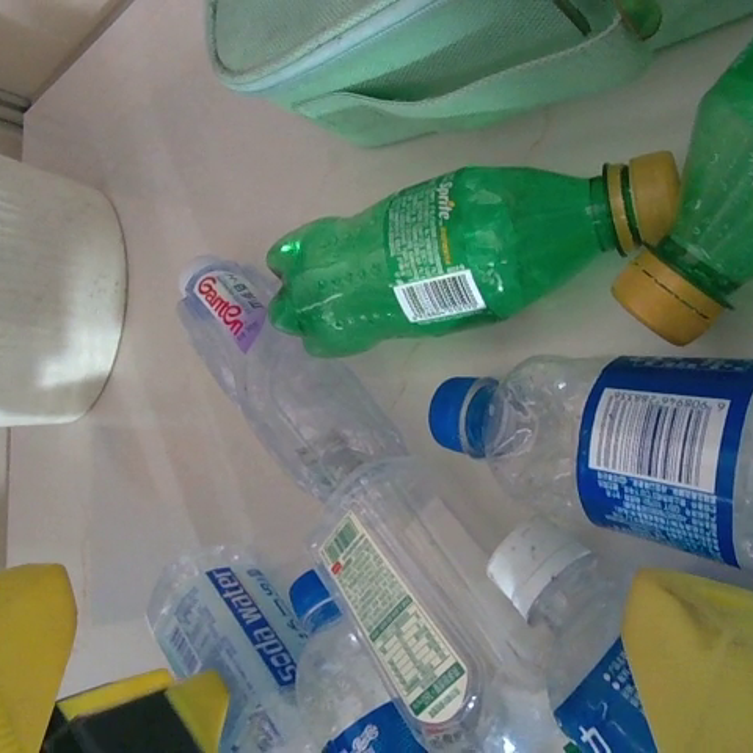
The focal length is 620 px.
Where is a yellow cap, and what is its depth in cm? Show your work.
Pixel: (651, 291)
Edge pixels: (624, 270), (705, 331)
Span in pixels = √((705 − 624)² + (331 − 270)²) = 101 px
Physical span ≈ 2.9 cm
Depth = focal length × physical span ÷ span in pixels = 620 × 2.9 ÷ 101 = 17.8 cm
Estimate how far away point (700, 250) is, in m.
0.173
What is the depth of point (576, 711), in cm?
17.2
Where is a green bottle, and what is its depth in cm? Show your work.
Pixel: (460, 250)
Edge pixels: (456, 172), (492, 321)
Span in pixels = √((492 − 456)² + (321 − 172)²) = 153 px
Physical span ≈ 5.5 cm
Depth = focal length × physical span ÷ span in pixels = 620 × 5.5 ÷ 153 = 22.3 cm
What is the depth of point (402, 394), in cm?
29.8
